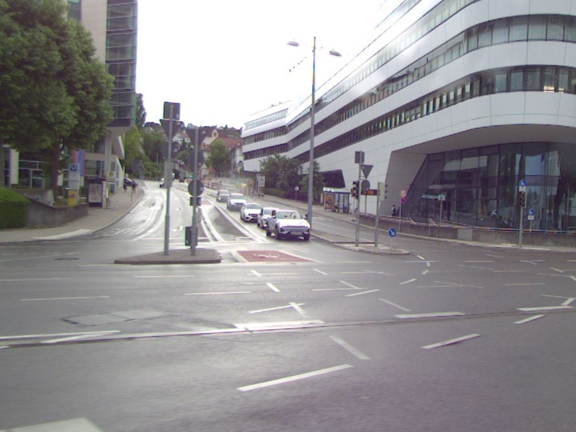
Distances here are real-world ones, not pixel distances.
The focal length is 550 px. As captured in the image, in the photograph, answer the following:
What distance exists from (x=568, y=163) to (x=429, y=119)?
20023 mm

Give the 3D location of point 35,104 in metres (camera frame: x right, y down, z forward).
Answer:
(-16.71, -7.06, 37.46)

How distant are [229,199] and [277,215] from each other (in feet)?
89.6

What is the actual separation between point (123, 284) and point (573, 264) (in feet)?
56.4

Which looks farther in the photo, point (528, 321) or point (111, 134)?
point (111, 134)

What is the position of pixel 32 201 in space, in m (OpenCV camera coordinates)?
(-15.19, -0.83, 33.54)

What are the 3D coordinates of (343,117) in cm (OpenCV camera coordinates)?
(782, -1312, 7625)

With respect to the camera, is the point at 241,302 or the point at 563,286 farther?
the point at 563,286

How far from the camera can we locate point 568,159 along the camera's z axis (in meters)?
59.7

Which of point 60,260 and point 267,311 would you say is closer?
point 267,311

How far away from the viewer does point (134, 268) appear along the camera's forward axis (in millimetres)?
16056

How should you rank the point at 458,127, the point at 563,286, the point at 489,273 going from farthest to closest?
the point at 458,127 > the point at 489,273 > the point at 563,286

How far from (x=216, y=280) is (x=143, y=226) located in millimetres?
24956

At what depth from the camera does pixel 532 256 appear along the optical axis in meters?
23.9

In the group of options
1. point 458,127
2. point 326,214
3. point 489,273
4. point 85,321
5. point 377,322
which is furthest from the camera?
point 326,214

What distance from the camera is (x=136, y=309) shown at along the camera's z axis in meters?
9.93

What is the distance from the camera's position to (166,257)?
18337mm

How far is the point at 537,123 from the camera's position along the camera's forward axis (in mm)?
43722

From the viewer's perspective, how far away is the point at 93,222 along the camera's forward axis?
122 ft

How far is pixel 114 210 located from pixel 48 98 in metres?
11.5

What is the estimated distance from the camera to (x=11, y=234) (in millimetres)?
28354

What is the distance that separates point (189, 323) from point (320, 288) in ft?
14.9

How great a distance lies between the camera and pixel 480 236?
36221mm
